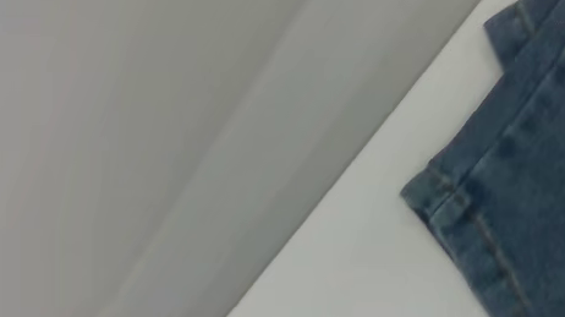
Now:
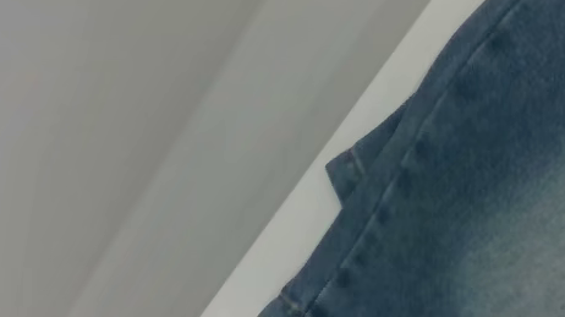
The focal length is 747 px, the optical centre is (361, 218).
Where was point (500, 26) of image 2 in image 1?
out of view
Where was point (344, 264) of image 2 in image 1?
[507, 132]
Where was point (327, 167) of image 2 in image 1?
[485, 25]
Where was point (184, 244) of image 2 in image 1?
[307, 118]
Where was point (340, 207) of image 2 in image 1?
[501, 71]
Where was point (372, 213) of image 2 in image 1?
[547, 72]
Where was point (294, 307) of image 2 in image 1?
[444, 181]
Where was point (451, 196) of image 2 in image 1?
out of view
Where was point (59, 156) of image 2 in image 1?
[184, 6]
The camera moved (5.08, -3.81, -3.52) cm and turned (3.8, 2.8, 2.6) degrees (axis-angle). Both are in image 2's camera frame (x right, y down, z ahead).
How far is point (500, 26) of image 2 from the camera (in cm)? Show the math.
Match in image 1: out of view, so can't triangulate
Depth ≈ 30.7 cm
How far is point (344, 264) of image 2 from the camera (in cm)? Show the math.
Match in image 1: (507, 132)
Lens distortion: small
Without the rotation = (507, 132) rotated by (-3.8, -2.8, -2.6) degrees = (466, 177)
Disparity in x = 466 - 344 = 122 px
Pixels from centre = 466 - 361 = 105 px
Depth = (focal length × move right - pixels from centre × move ahead) / disparity = (747 × 5.08 - 105 × (-3.52)) / 122 = (3794.76 - (-369.6)) / 122 = 4164.36 / 122 = 34.1 cm
